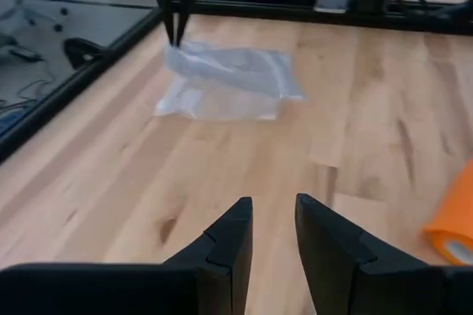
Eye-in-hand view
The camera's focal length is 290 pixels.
From the camera's perspective on the wrist, up or down to point at the orange roll?
down
how far in front of the tool tip is the orange roll, along the approach
Roughly is fine.
8 centimetres
Measure the sideways offset of the orange roll from the jaws. Roughly is fine.
right: 15 centimetres
